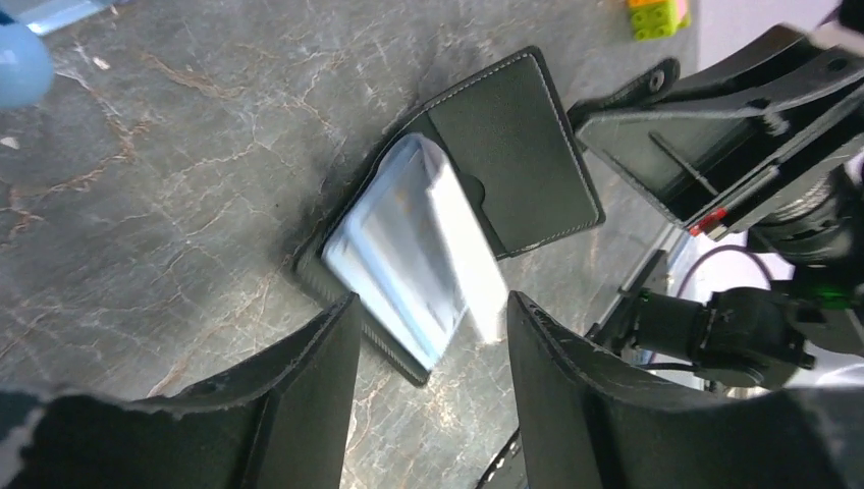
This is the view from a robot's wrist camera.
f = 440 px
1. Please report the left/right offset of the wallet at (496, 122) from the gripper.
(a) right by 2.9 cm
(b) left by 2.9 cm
(a)
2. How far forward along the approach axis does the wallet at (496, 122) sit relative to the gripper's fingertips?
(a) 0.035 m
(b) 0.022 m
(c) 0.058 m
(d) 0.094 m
(d)
